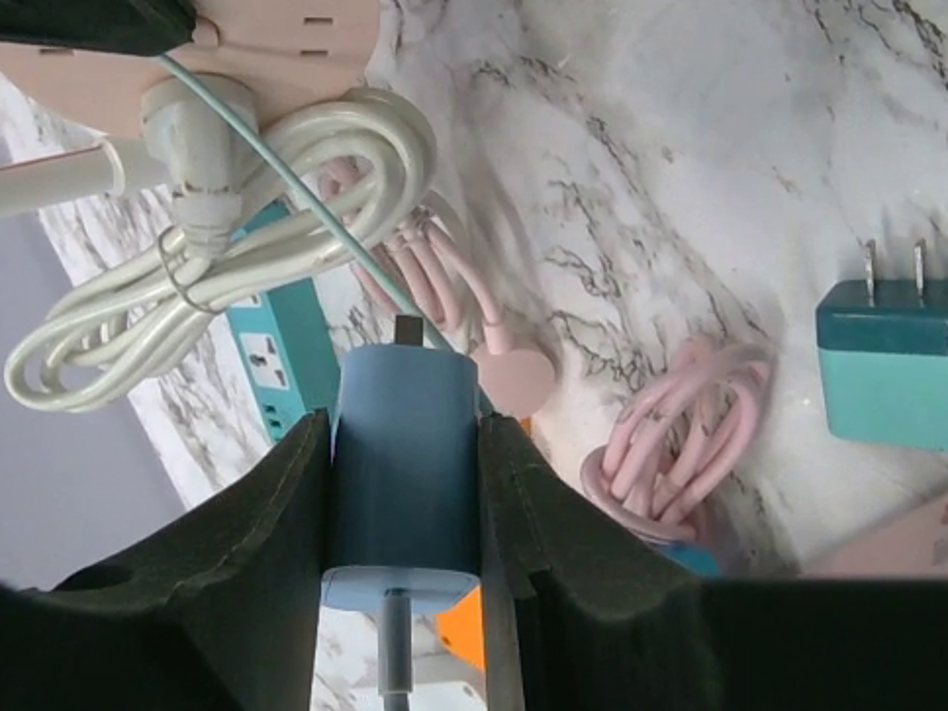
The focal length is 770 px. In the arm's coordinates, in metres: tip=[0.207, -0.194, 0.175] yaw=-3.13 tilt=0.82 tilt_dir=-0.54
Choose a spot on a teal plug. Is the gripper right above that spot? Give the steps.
Teal plug: at (901, 341)
Going straight down, the gripper lands at: (754, 227)
Gap right in the image ≈ 0.055 m
Gap up in the image ≈ -0.014 m
Image right, in the arm's axes = (cos(yaw), sin(yaw)) = (cos(-3.13), sin(-3.13)) = (-1.000, -0.012)
Image up, in the arm's axes = (-sin(yaw), cos(yaw)) = (0.012, -1.000)
Move = gap right * image right + gap up * image up = 0.055 * (-1.000, -0.012) + (-0.014) * (0.012, -1.000) = (-0.055, 0.013) m
Goal = tip + move = (0.207, -0.194) + (-0.055, 0.013) = (0.152, -0.181) m
Distance to move = sqrt((-0.055)^2 + 0.013^2) = 0.057 m
Lined up (within 0.02 m)? 0.057 >= 0.02, so no
